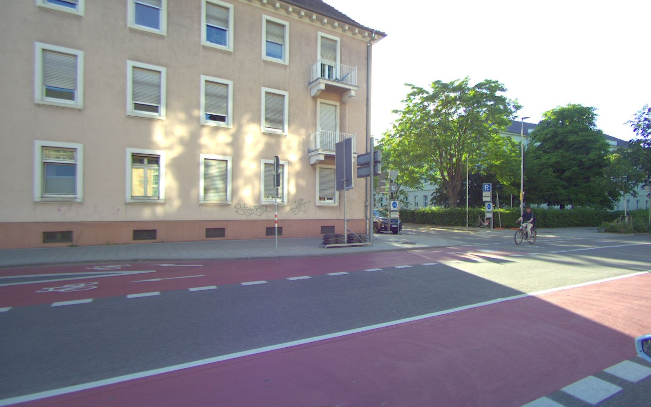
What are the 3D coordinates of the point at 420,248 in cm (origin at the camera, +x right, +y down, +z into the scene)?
(339, 150, 1227)

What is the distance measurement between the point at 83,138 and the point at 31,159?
174cm

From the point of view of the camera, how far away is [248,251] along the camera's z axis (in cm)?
1093

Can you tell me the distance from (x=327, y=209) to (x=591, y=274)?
1236cm

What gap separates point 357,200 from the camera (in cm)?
1912

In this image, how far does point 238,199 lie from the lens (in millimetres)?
15703

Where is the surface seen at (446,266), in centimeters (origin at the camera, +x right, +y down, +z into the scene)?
(293, 143, 826)

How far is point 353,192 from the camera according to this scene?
1898 cm

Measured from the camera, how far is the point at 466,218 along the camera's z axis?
3014 centimetres

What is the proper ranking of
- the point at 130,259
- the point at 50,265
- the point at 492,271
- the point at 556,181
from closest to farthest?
the point at 492,271 < the point at 50,265 < the point at 130,259 < the point at 556,181

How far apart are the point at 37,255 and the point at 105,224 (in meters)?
3.38

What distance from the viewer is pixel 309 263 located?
8687 millimetres

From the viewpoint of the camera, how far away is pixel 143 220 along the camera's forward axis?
13.7m

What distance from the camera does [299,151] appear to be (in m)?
17.2

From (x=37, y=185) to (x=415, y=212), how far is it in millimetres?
31498

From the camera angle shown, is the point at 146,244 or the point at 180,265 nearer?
the point at 180,265

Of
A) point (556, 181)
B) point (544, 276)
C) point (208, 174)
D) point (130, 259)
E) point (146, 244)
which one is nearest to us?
point (544, 276)

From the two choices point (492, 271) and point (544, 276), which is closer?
point (544, 276)

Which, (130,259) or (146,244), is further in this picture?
(146,244)

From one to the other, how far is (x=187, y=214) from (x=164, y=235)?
1.25m

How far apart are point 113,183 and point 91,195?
0.84 metres

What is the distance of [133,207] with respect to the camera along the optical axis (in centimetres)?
1357

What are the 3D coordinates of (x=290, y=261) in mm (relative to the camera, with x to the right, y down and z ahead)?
(-1036, 1446, 9102)
